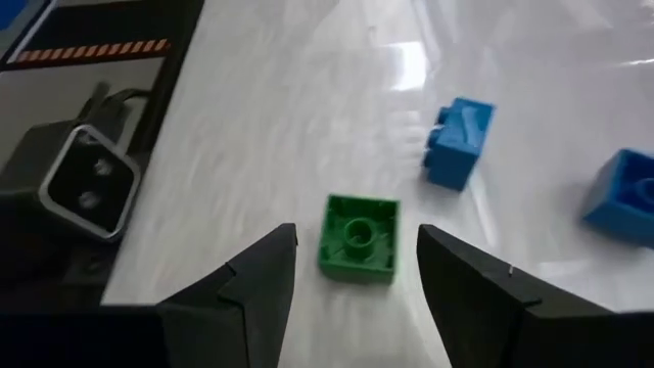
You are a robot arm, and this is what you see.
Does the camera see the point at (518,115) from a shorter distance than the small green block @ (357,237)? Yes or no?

No

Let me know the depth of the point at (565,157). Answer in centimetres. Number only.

17.8

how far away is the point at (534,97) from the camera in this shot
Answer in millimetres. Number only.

203

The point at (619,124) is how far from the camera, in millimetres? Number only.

185

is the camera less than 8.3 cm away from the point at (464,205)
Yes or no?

No

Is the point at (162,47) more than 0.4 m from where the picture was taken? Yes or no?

No

